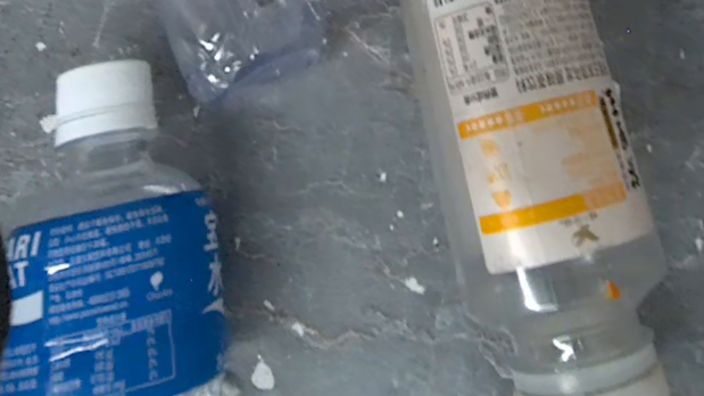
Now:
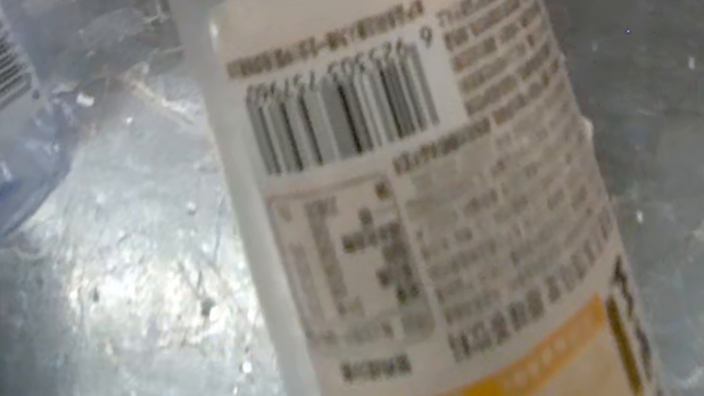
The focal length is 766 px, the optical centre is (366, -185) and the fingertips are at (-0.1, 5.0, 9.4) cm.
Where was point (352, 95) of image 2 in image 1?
out of view
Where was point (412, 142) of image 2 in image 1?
out of view
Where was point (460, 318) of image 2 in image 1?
[521, 72]
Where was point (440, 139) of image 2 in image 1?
out of view
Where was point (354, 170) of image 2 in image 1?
[476, 0]
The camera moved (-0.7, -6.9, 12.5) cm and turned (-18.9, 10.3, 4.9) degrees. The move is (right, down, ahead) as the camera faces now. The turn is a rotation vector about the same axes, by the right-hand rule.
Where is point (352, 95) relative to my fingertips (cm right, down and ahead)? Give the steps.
Match in image 1: out of view, so can't triangulate
Depth ≈ 10.0 cm
Right of the camera ≈ -0.2 cm
Down from the camera ≈ 3.4 cm
Offset = (right, down, depth) - fingertips = (-0.2, 3.4, 10.0) - (-0.1, 5.0, 9.4) = (-0.1, -1.6, 0.6) cm
If I closed now, would that point be between the fingertips? maybe
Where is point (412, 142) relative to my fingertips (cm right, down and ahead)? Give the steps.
Match in image 1: out of view, so can't triangulate
Depth ≈ 10.0 cm
Right of the camera ≈ 0.6 cm
Down from the camera ≈ 4.0 cm
Offset = (right, down, depth) - fingertips = (0.6, 4.0, 10.0) - (-0.1, 5.0, 9.4) = (0.7, -1.0, 0.6) cm
If I closed now, would that point be between the fingertips? maybe
